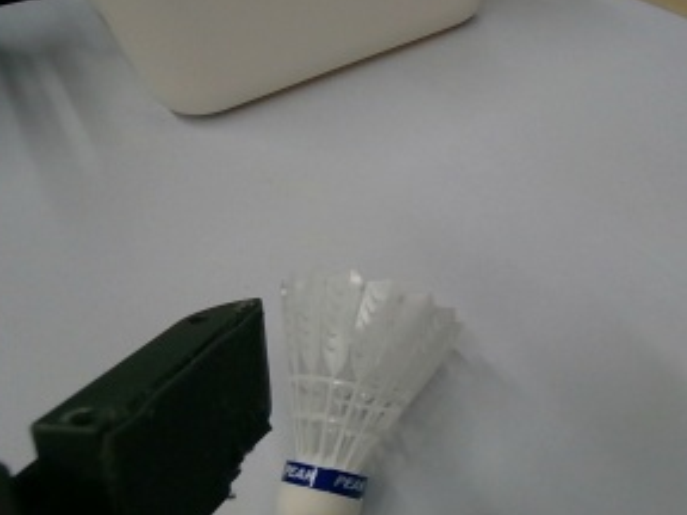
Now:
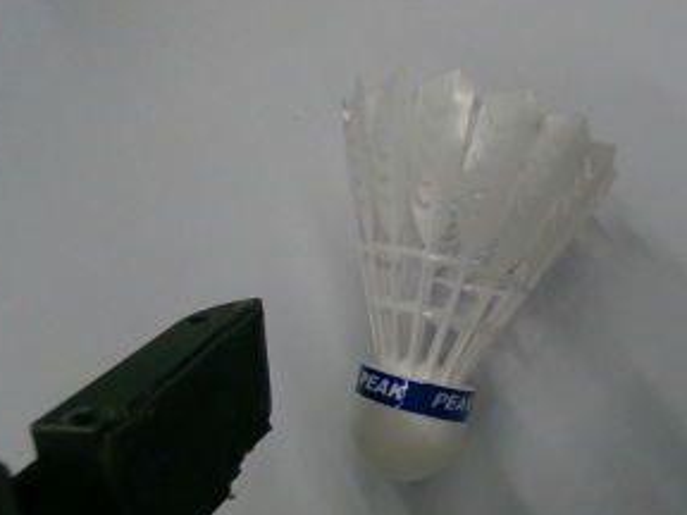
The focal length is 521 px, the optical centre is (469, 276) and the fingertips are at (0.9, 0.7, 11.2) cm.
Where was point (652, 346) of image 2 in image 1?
[499, 443]
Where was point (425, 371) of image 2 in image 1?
[331, 460]
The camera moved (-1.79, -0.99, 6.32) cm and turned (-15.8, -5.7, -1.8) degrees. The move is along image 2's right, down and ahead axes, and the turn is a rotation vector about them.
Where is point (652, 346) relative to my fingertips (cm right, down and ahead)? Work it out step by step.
Same point in image 1: (499, 443)
Lens distortion: small
Without the rotation = (499, 443) rotated by (15.8, 5.7, 1.8) degrees = (546, 296)
Disparity in x = 546 - 652 = -106 px
Pixels from centre = 546 - 469 = 77 px
Depth = (focal length × move right - pixels from centre × move ahead) / disparity = (521 × (-1.79) - 77 × 6.32) / (-106) = (-932.59 - 486.64) / (-106) = -1419.23 / (-106) = 13.4 cm
Right of the camera = (x - centre x) × depth / focal length = (652 - 469) × 13.4 / 521 = 4.7 cm
Down from the camera = (y - centre y) × depth / focal length = (346 - 276) × 13.4 / 521 = 1.8 cm
From the fingertips = (right, down, depth) - fingertips = (4.7, 1.8, 13.4) - (0.9, 0.7, 11.2) = (3.8, 1.1, 2.2) cm
Between the fingers? no
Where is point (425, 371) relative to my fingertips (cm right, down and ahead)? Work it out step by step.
Same point in image 1: (331, 460)
Lens distortion: small
Without the rotation = (331, 460) rotated by (15.8, 5.7, 1.8) degrees = (388, 304)
Disparity in y = 304 - 371 = -67 px
Pixels from centre = 304 - 276 = 28 px
Depth = (focal length × move down - pixels from centre × move ahead) / disparity = (521 × (-0.99) - 28 × 6.32) / (-67) = (-515.79 - 176.96) / (-67) = -692.75 / (-67) = 10.3 cm
Right of the camera = (x - centre x) × depth / focal length = (425 - 469) × 10.3 / 521 = -0.9 cm
Down from the camera = (y - centre y) × depth / focal length = (371 - 276) × 10.3 / 521 = 1.9 cm
From the fingertips = (right, down, depth) - fingertips = (-0.9, 1.9, 10.3) - (0.9, 0.7, 11.2) = (-1.8, 1.2, -0.9) cm
Between the fingers? yes
